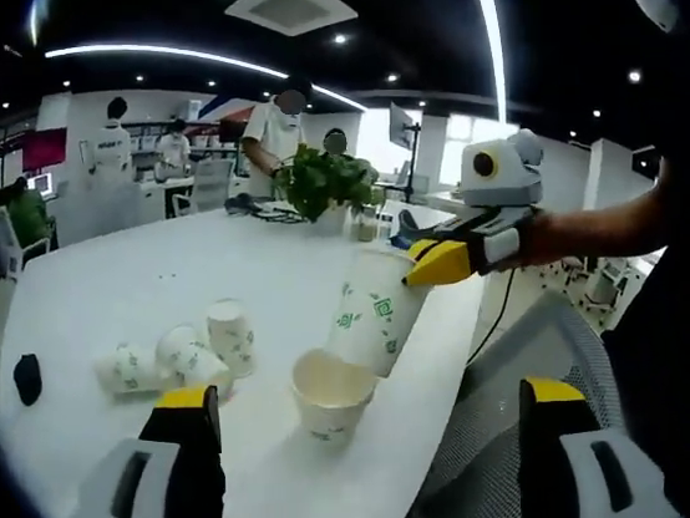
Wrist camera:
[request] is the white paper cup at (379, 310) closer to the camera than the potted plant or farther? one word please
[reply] closer
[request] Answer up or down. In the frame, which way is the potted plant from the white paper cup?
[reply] up
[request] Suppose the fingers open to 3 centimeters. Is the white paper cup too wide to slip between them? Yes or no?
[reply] Yes
